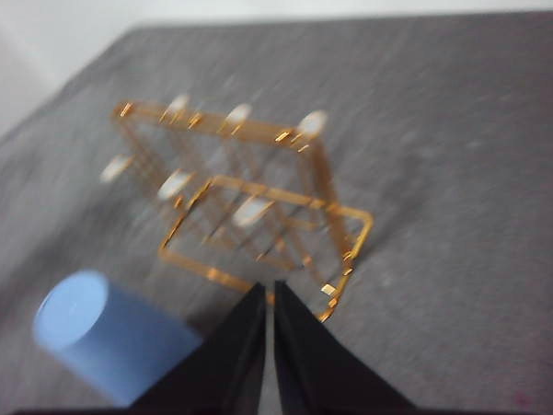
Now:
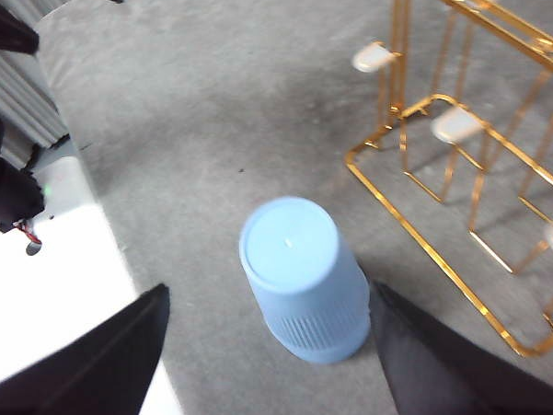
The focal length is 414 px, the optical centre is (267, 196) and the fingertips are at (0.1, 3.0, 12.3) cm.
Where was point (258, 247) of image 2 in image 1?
[50, 321]
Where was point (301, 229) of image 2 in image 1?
[78, 295]
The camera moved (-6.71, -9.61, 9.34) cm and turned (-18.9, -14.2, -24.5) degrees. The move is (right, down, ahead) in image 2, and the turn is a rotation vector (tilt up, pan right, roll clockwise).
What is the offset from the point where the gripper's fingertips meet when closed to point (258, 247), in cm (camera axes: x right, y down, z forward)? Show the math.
Same point in image 1: (50, 321)
Lens distortion: small
With the camera's turn undone = (50, 321) rotated by (18.9, 14.2, 24.5) degrees = (167, 110)
Shift in y = 110 - 247 = -137 px
Pixels from centre = 110 - 196 = -86 px
Depth = (focal length · move down - pixels from centre · move ahead) / shift = (414 · (-9.61) - (-86) · 9.34) / (-137) = (-3978.54 - (-803.24)) / (-137) = -3175.3 / (-137) = 23.2 cm
Right of the camera = (x - centre x) · depth / focal length = (258 - 267) · 23.2 / 414 = -0.5 cm
Down from the camera = (y - centre y) · depth / focal length = (247 - 196) · 23.2 / 414 = 2.9 cm
From the fingertips = (right, down, depth) - fingertips = (-0.5, 2.9, 23.2) - (0.1, 3.0, 12.3) = (-0.6, -0.1, 10.9) cm
Between the fingers? no
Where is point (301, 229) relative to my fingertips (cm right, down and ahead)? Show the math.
Same point in image 1: (78, 295)
Lens distortion: small
With the camera's turn undone = (78, 295) rotated by (18.9, 14.2, 24.5) degrees = (195, 98)
Shift in y = 98 - 229 = -131 px
Pixels from centre = 98 - 196 = -98 px
Depth = (focal length · move down - pixels from centre · move ahead) / shift = (414 · (-9.61) - (-98) · 9.34) / (-131) = (-3978.54 - (-915.32)) / (-131) = -3063.22 / (-131) = 23.4 cm
Right of the camera = (x - centre x) · depth / focal length = (301 - 267) · 23.4 / 414 = 1.9 cm
Down from the camera = (y - centre y) · depth / focal length = (229 - 196) · 23.4 / 414 = 1.9 cm
From the fingertips = (right, down, depth) - fingertips = (1.9, 1.9, 23.4) - (0.1, 3.0, 12.3) = (1.8, -1.1, 11.1) cm
Between the fingers? no
